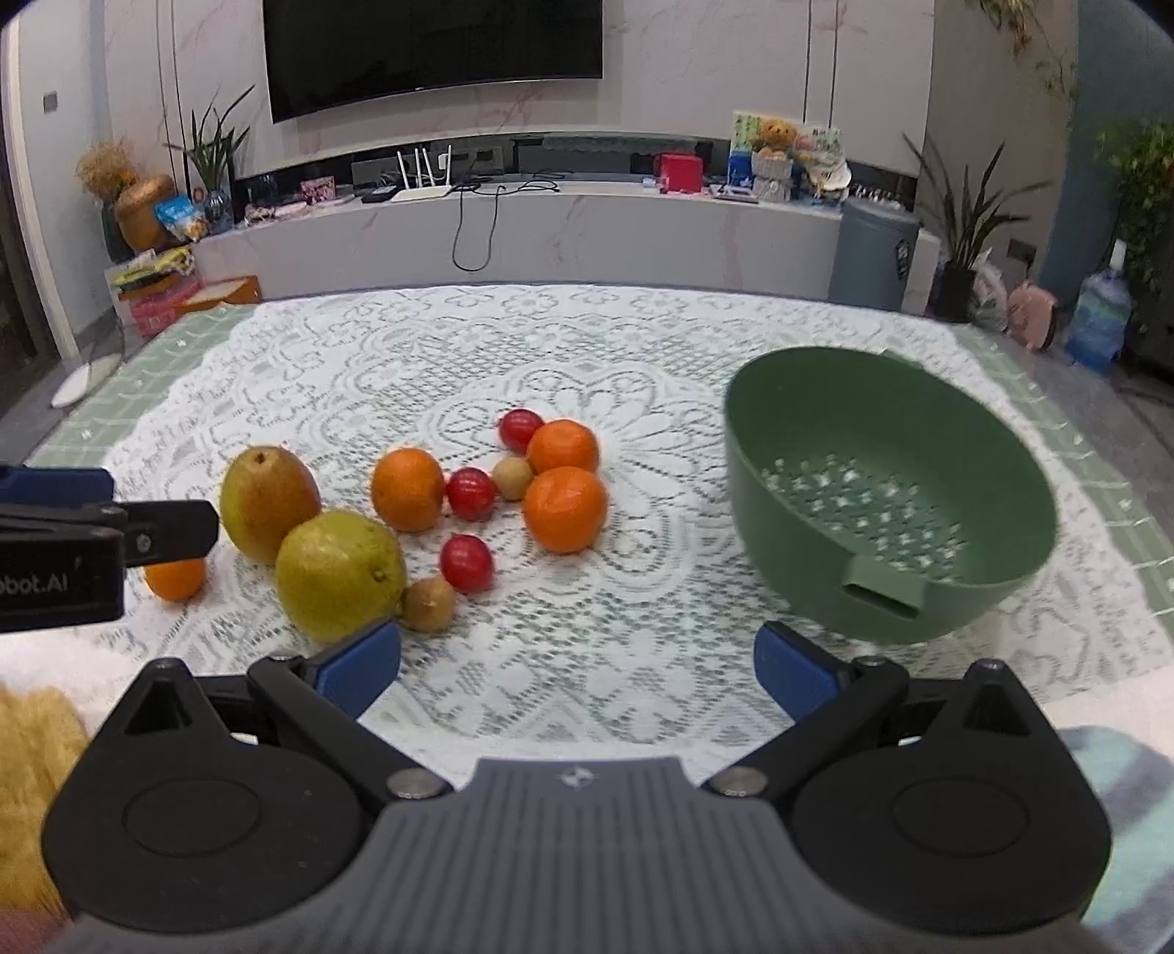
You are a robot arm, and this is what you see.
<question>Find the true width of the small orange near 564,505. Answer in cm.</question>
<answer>I'd put it at 4.4 centimeters.</answer>
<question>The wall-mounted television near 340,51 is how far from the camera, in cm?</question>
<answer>Roughly 131.6 centimeters.</answer>
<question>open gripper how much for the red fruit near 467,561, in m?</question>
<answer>Best guess: 0.028 meters.</answer>
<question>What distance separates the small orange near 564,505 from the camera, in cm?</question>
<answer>Around 28.2 centimeters.</answer>
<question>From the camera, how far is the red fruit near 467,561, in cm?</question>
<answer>About 27.3 centimeters from the camera.</answer>
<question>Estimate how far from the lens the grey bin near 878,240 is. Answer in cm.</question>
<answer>Approximately 130.5 centimeters.</answer>
